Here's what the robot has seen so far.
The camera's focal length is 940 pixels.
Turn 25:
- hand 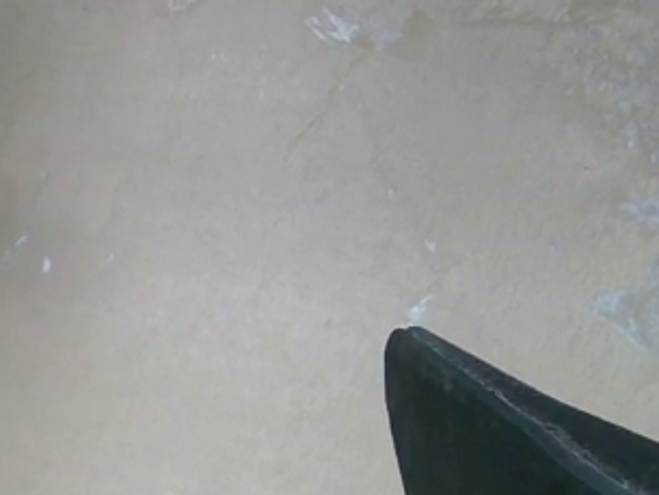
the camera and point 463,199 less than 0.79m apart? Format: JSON {"result": true}
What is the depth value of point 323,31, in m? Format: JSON {"result_m": 0.428}
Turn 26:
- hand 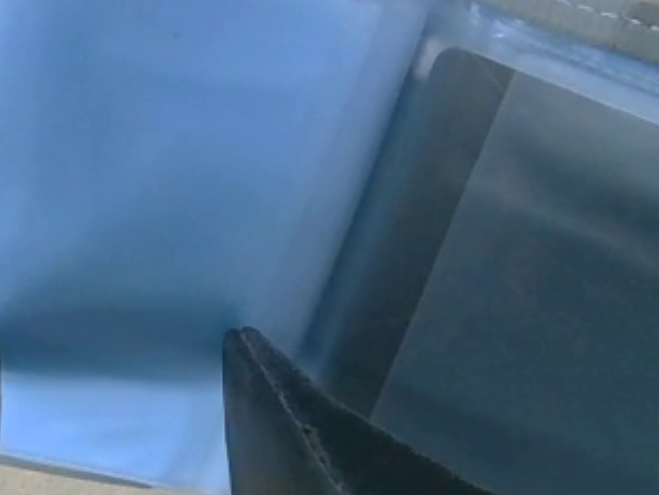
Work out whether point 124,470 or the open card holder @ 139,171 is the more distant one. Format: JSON {"result": "point 124,470"}
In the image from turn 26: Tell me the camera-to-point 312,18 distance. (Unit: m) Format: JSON {"result_m": 0.129}
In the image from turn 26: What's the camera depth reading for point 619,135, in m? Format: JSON {"result_m": 0.139}
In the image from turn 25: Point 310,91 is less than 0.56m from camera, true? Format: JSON {"result": true}
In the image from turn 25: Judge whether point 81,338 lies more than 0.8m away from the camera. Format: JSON {"result": false}
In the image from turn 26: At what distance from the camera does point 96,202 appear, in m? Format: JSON {"result_m": 0.137}
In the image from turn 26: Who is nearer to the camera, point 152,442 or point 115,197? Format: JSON {"result": "point 115,197"}
